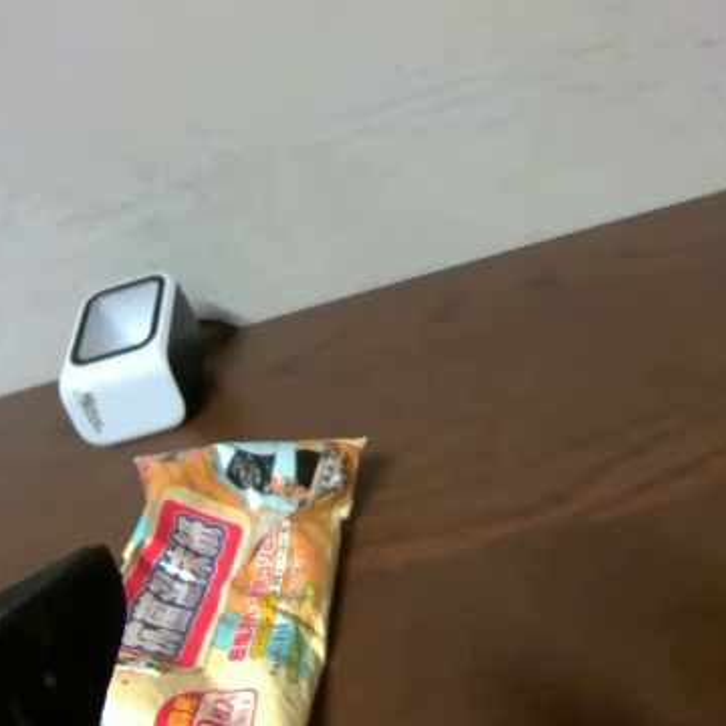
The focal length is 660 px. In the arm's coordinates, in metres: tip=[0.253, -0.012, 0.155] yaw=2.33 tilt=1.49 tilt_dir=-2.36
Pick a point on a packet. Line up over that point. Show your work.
Packet: at (230, 551)
Where the gripper would land: below the image
Error right in the image ≈ -0.139 m
Error up in the image ≈ 0.159 m
Image right, in the arm's axes = (cos(yaw), sin(yaw)) = (cos(2.33), sin(2.33)) = (-0.688, 0.725)
Image up, in the arm's axes = (-sin(yaw), cos(yaw)) = (-0.725, -0.688)
Move = error right × image right + error up × image up = -0.139 × (-0.688, 0.725) + 0.159 × (-0.725, -0.688) = (-0.020, -0.210) m
New position = tip + move = (0.253, -0.012) + (-0.020, -0.210) = (0.233, -0.222) m
Length of the move = √((-0.020)² + (-0.210)²) = 0.211 m
Lined up before the move (within 0.02 m)? 0.211 ≥ 0.02, so no
